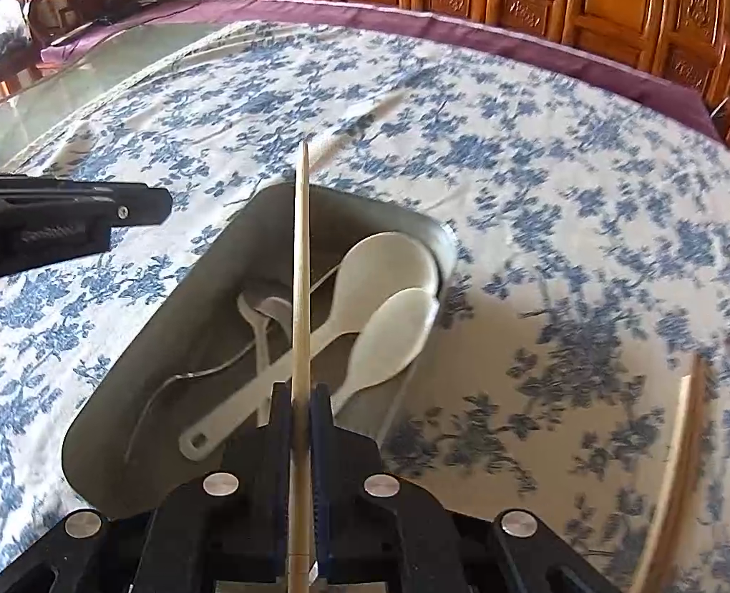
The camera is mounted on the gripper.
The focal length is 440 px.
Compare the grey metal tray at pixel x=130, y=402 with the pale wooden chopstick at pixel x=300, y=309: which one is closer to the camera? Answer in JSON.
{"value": "pale wooden chopstick"}
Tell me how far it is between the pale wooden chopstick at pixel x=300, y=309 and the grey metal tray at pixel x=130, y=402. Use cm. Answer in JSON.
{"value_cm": 10.8}
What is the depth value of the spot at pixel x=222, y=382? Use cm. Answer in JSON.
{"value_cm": 22.5}
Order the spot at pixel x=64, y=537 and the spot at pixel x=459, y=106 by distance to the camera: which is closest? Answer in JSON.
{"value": "spot at pixel x=64, y=537"}
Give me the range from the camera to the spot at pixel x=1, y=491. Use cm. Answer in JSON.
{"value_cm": 17.0}
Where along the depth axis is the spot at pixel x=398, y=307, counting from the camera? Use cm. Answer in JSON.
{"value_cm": 23.6}
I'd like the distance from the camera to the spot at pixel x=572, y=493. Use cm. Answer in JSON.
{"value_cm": 19.4}
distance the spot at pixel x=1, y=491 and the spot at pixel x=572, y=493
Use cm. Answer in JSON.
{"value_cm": 31.5}
